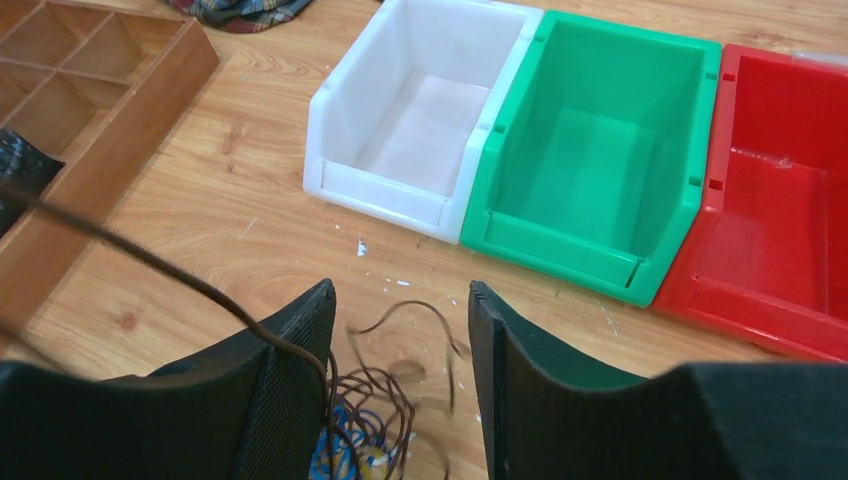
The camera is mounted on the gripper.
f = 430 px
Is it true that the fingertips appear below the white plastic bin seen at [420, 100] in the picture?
Yes.
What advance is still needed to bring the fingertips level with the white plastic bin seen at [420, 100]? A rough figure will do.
About 26 cm.
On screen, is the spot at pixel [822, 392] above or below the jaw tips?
Below.
